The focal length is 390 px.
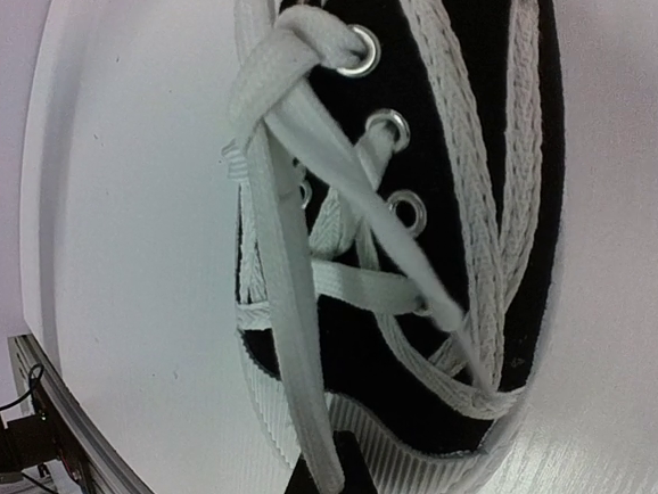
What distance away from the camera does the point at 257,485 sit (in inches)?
6.94

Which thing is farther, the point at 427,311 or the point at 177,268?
the point at 177,268

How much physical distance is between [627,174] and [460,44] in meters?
0.07

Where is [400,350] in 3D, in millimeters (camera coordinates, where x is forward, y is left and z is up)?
(76, -14, -21)

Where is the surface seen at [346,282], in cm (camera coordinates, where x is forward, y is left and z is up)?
(8.0, -0.4, -0.7)

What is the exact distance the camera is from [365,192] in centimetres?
6.5

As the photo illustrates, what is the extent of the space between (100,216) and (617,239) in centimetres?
29.9

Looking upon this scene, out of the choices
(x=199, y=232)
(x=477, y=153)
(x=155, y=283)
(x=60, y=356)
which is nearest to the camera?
(x=477, y=153)

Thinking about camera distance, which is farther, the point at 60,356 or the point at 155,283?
the point at 60,356

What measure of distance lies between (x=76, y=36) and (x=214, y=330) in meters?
0.34

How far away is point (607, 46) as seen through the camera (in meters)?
0.08

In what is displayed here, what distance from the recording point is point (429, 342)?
0.233 feet

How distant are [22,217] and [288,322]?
57.9 centimetres

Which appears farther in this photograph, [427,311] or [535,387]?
[535,387]

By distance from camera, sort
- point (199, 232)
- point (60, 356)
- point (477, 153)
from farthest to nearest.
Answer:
point (60, 356) → point (199, 232) → point (477, 153)

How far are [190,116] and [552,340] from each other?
185mm

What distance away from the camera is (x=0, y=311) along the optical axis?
0.45m

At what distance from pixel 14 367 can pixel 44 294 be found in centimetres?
23.6

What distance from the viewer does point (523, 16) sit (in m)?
0.05

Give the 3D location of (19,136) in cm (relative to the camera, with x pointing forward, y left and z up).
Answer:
(42.6, 44.4, 16.0)

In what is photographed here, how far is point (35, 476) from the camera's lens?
0.49 meters

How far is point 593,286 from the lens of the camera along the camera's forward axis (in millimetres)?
90

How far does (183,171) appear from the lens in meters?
0.19
